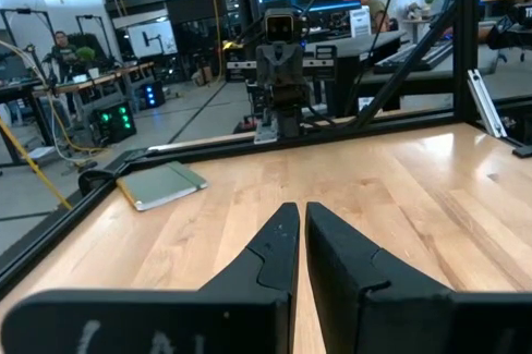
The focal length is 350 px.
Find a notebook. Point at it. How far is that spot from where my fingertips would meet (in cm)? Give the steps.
Where the fingertips would meet: at (300, 222), depth ≈ 11.0 cm
Notebook: at (152, 186), depth ≈ 65.4 cm
Ahead = object depth − fingertip depth = 65.4 − 11.0 = 54.4 cm
Right of the fingertips ≈ -22.5 cm
Down from the fingertips ≈ 2.9 cm
Distance = √(ahead² + right² + down²) = √(54.4² + (-22.5)² + 2.9²) = 58.9 cm
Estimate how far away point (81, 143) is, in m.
4.543
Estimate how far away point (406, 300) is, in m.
0.046
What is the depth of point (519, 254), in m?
0.341
